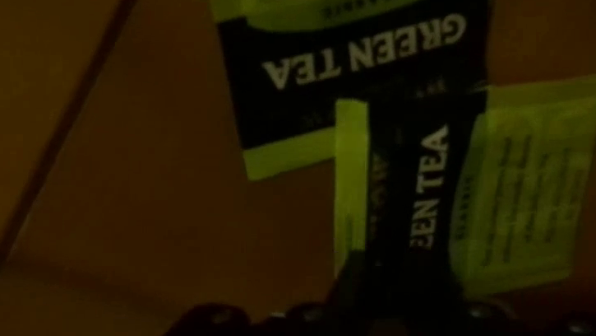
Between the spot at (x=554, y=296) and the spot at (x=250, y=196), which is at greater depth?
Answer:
The spot at (x=554, y=296).
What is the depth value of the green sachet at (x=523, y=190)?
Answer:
Around 179 millimetres.
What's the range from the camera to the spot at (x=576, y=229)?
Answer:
Around 190 millimetres.
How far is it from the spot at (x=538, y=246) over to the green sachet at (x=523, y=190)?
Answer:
Around 21 millimetres.
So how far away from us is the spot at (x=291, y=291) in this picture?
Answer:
Around 169 millimetres.
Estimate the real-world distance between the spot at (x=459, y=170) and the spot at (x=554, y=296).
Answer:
Around 62 millimetres.
